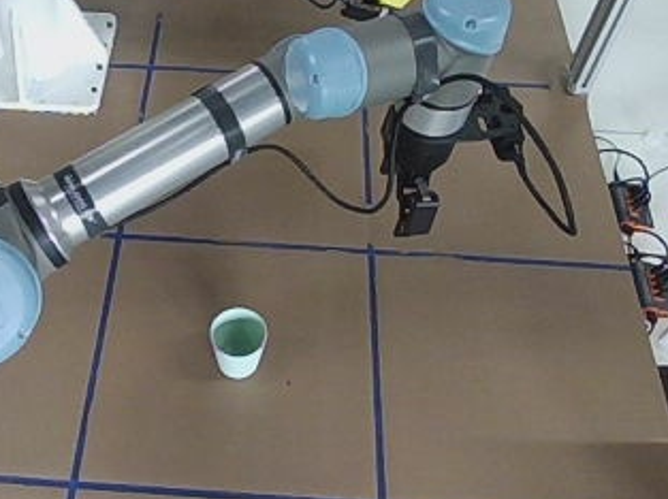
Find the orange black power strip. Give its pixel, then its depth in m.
(647, 259), 1.306 m
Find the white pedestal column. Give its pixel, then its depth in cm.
(28, 43), 136.9 cm
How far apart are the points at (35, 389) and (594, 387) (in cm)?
78.1
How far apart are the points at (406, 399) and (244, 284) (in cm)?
29.1
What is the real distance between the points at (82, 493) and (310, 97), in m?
0.609
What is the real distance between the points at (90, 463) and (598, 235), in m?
0.860
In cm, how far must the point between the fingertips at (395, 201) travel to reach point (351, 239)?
29.7
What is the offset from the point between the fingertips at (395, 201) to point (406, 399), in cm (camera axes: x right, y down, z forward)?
4.4, 26.4, 13.2
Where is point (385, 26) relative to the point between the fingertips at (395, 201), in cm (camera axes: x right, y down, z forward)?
-7.0, -13.0, -27.5
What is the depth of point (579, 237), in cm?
125.3
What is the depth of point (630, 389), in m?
1.098
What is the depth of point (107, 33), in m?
1.522
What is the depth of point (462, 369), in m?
1.118
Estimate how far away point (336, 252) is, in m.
1.233
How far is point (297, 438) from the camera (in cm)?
105.8
